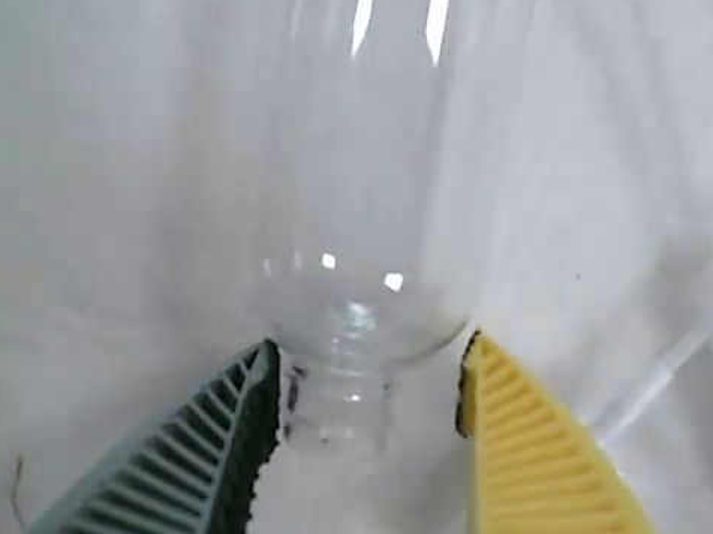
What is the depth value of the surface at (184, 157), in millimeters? Approx. 133 mm
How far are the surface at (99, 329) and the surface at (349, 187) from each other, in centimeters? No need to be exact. Approx. 6 cm
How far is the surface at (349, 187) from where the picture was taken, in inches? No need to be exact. Approx. 5 in
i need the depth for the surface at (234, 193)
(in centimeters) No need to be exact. Approx. 13 cm
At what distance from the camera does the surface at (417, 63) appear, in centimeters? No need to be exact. Approx. 13 cm
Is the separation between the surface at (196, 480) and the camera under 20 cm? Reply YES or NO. YES
